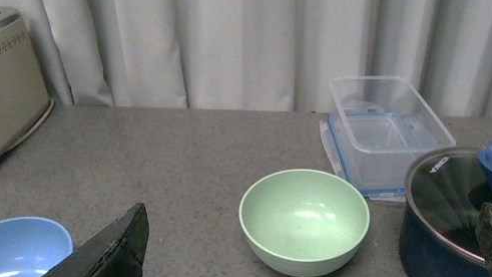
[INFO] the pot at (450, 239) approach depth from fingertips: 6.3 inches
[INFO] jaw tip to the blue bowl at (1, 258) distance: 16.6 inches
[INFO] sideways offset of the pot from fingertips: 5.5 inches right
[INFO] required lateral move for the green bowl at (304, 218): right
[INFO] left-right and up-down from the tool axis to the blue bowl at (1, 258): 11.0 inches left, 9.7 inches down
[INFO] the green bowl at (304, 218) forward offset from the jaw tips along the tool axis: 10.6 inches
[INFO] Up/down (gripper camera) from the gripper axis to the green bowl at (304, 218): down
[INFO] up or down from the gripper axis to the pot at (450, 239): down
